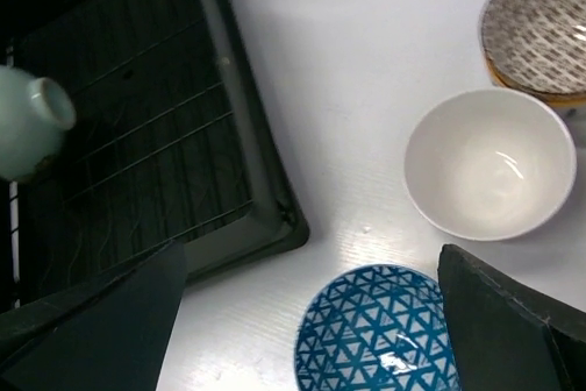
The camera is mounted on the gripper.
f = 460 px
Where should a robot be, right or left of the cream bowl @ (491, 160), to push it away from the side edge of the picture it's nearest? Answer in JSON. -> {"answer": "right"}
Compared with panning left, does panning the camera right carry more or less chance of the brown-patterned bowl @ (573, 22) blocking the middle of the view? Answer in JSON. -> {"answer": "more"}
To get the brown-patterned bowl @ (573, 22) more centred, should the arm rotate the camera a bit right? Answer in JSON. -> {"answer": "yes"}
